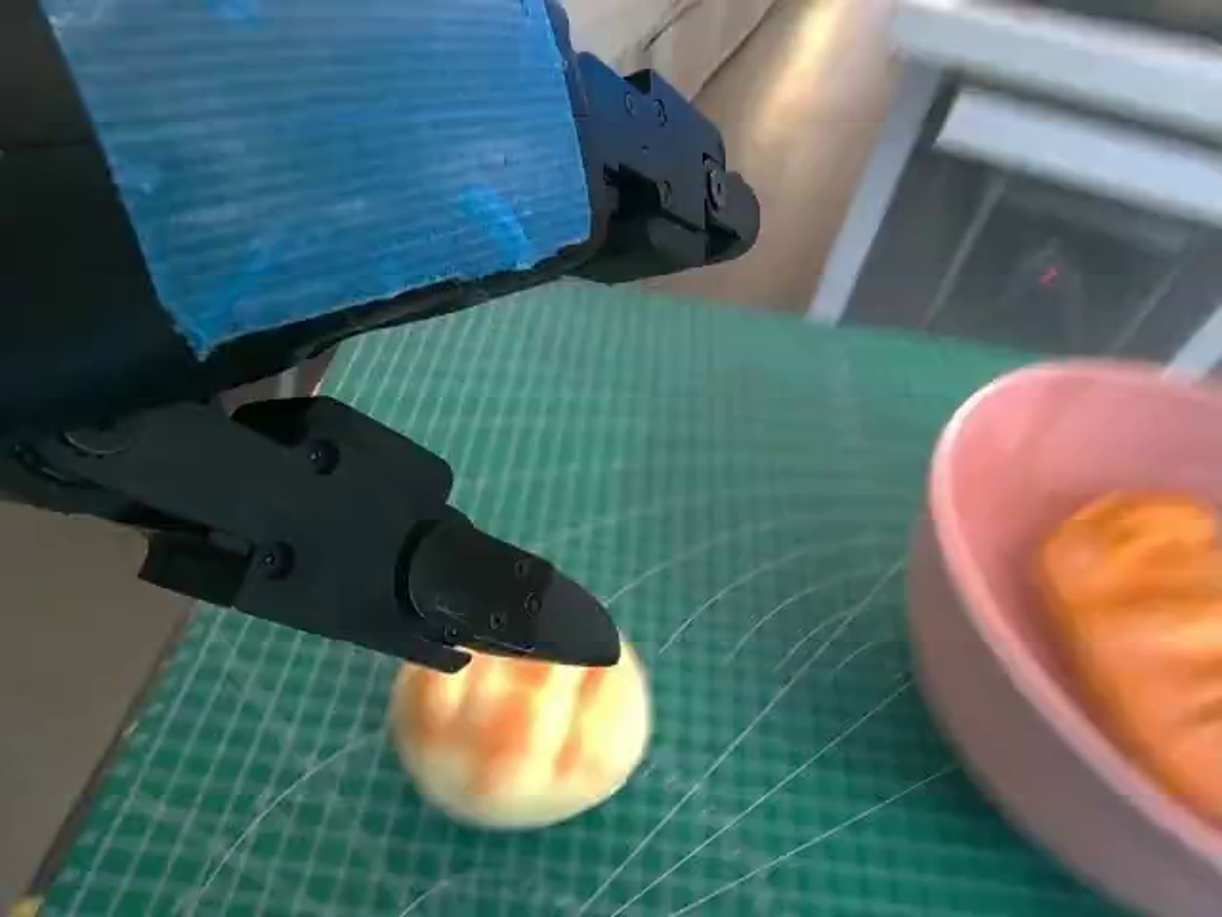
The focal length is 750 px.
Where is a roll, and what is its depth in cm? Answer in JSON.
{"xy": [520, 734], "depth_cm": 20.3}
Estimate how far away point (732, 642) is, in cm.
28.5
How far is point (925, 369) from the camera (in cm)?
42.2
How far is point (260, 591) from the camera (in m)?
0.077
